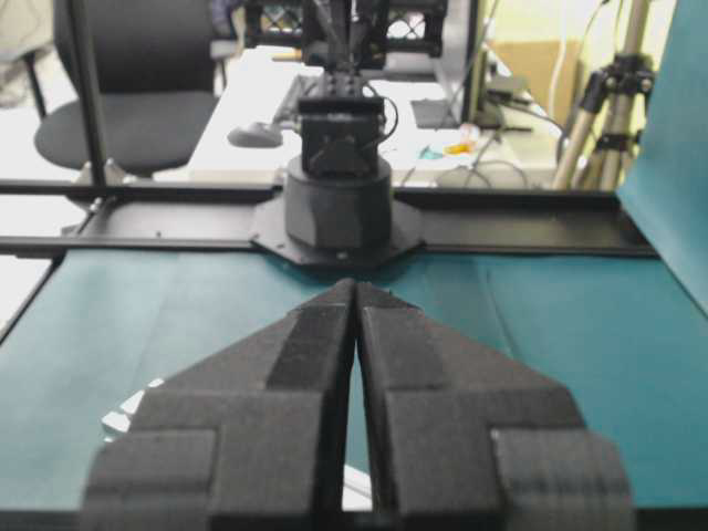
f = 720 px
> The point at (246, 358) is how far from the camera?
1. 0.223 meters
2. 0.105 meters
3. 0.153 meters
2. 0.105 meters
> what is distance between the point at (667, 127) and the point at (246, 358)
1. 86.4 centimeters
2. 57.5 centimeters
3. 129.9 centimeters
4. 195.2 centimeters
1. 86.4 centimeters
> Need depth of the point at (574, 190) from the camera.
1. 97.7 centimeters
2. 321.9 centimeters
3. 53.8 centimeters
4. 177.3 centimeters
1. 97.7 centimeters
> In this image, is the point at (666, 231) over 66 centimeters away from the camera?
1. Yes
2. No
1. Yes
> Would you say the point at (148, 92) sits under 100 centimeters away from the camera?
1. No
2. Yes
1. No
